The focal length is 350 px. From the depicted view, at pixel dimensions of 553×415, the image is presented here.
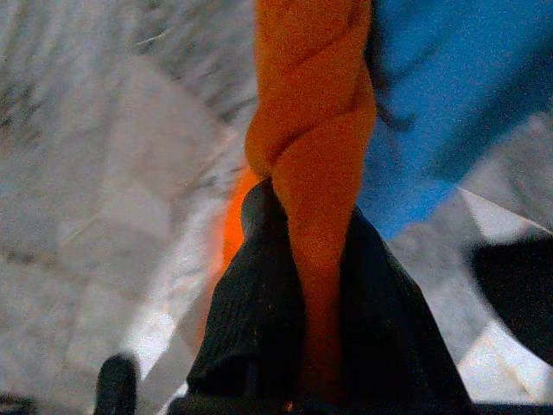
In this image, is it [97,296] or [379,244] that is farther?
[97,296]

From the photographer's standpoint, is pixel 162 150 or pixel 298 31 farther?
pixel 162 150

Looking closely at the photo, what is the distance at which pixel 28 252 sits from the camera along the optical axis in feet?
2.39

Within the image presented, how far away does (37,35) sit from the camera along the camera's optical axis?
2.820 feet

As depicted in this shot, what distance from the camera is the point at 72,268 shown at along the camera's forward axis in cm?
71.6

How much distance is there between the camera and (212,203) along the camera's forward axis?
2.388ft

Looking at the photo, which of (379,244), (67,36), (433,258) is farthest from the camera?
(67,36)

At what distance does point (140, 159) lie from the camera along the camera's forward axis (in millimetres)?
760

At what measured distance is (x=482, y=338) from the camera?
64.6cm

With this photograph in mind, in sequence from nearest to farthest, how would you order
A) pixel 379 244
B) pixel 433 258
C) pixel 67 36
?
pixel 379 244 < pixel 433 258 < pixel 67 36

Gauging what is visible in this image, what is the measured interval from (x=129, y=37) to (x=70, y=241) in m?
0.50

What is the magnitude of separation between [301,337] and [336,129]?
38mm

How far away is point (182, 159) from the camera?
2.474 feet

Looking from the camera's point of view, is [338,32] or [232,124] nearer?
[338,32]

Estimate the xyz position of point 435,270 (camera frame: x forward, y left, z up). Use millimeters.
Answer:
(673, -305, -129)

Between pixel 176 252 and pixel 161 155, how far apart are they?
0.22 m

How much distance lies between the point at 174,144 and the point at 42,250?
0.35 m

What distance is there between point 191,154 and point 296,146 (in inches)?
28.28

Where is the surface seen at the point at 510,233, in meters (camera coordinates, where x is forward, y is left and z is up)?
(0.681, -0.456, -0.058)

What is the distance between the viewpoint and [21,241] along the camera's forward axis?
73.5cm

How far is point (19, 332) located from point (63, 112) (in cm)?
47.8

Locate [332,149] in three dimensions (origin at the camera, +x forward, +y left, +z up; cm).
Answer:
(6.5, -1.0, 1.0)

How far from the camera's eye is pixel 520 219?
0.69m
